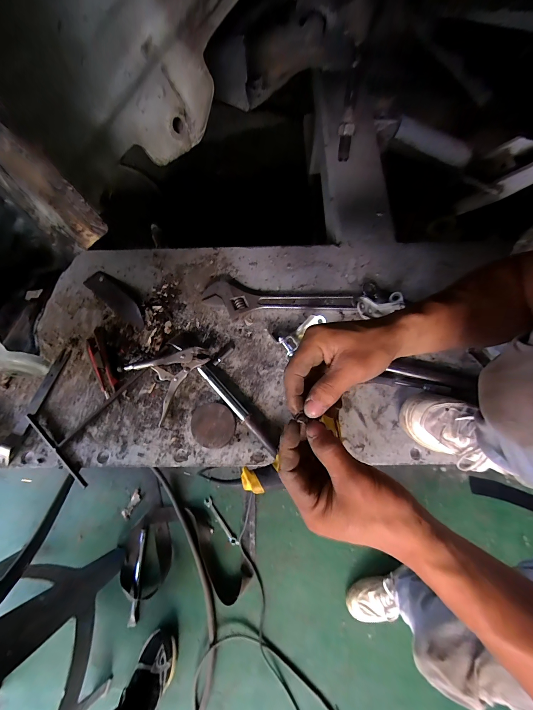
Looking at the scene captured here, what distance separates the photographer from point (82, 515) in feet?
3.34

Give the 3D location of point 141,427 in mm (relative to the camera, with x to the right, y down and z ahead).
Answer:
(-246, 143, 564)

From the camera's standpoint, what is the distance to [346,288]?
64.7cm

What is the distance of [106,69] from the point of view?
25.5cm

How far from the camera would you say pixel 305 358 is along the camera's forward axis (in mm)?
270

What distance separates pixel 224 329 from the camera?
2.059ft

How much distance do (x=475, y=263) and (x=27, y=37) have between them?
76.9 centimetres

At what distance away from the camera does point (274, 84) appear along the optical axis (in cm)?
44.3

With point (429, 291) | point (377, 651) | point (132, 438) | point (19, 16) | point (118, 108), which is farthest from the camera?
point (377, 651)

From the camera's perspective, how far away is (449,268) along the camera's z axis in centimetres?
63.7

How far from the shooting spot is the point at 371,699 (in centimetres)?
82.8

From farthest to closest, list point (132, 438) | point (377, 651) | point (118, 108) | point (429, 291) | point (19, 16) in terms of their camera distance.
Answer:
1. point (377, 651)
2. point (429, 291)
3. point (132, 438)
4. point (118, 108)
5. point (19, 16)

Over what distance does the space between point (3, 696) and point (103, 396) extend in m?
1.02

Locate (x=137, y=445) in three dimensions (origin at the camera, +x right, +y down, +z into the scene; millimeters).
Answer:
(-250, 176, 556)

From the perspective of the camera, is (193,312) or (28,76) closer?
(28,76)

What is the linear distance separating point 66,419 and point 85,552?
0.71 metres

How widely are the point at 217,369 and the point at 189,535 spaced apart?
694mm

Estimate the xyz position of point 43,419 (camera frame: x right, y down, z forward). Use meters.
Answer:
(-0.447, 0.130, 0.574)

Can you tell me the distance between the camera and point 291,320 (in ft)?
2.06

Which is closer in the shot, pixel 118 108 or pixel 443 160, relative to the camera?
pixel 118 108

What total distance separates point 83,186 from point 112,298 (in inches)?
15.91

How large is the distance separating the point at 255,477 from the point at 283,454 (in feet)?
0.79

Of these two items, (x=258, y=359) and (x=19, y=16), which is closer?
(x=19, y=16)
